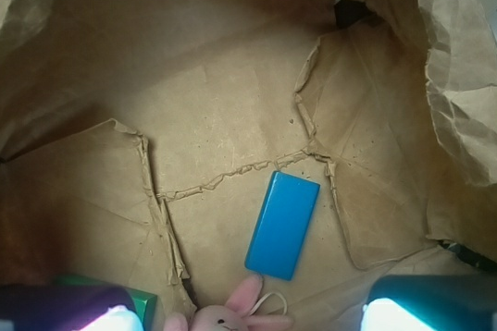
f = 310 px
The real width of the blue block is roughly 2.9 cm.
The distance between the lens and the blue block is 18.3 cm.
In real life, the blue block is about 6.0 cm long.
